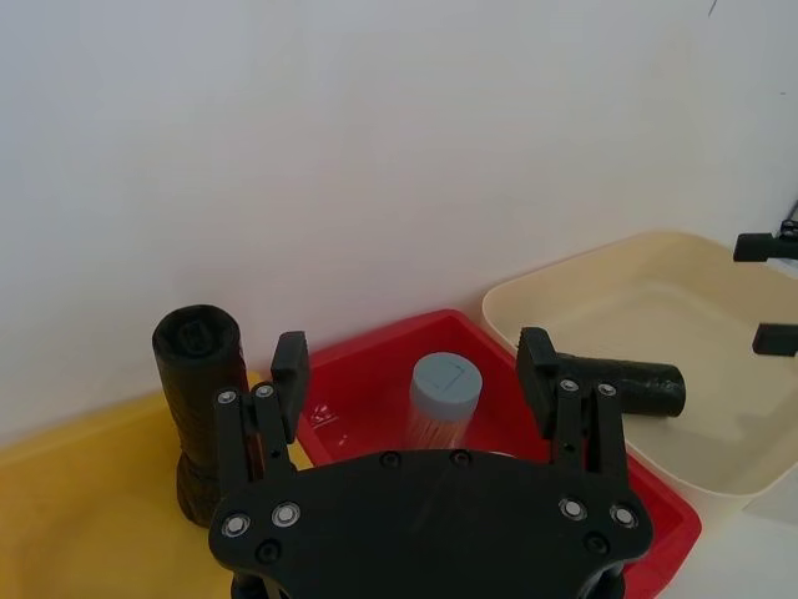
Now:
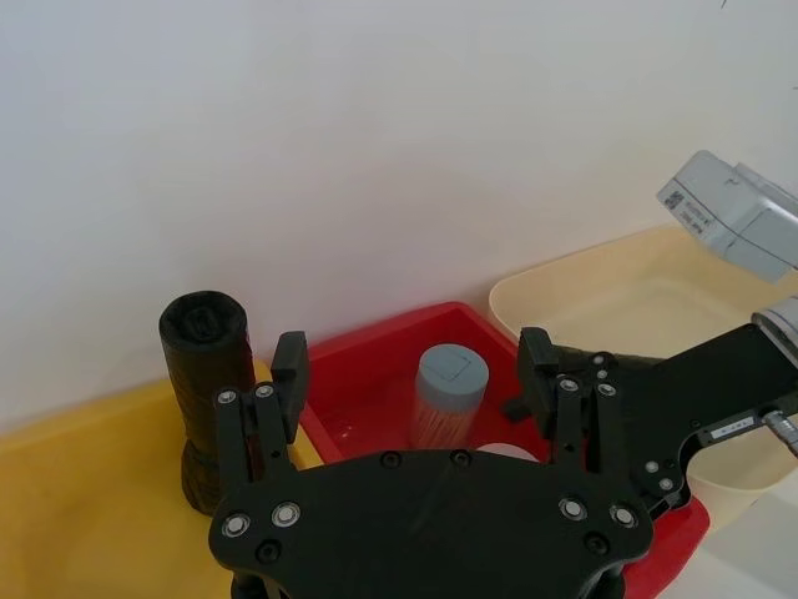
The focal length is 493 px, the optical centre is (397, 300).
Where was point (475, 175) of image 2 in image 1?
[467, 184]
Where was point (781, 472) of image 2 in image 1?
[771, 477]
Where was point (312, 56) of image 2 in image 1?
[302, 72]
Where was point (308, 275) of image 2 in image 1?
[301, 286]
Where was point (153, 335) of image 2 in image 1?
[148, 348]
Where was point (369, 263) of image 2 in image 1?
[362, 274]
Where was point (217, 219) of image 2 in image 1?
[210, 232]
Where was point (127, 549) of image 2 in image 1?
[123, 563]
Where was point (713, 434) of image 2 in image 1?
moved
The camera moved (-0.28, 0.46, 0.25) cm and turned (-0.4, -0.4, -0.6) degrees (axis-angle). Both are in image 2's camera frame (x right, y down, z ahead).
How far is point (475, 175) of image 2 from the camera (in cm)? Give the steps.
Same point in image 1: (467, 184)
Lens distortion: small
Corrected for the turn = (467, 184) rotated by (0.4, 0.4, 0.6) degrees = (472, 181)
Shift in y = 181 - 175 = 6 px, too small to triangulate
Estimated depth ≈ 38.7 cm
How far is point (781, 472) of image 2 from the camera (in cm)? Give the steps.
Same point in image 1: (771, 477)
Lens distortion: small
Corrected for the turn = (771, 477) rotated by (0.4, 0.4, 0.6) degrees = (774, 478)
Shift in x = 774 - 781 = -7 px, too small to triangulate
Estimated depth ≈ 36.0 cm
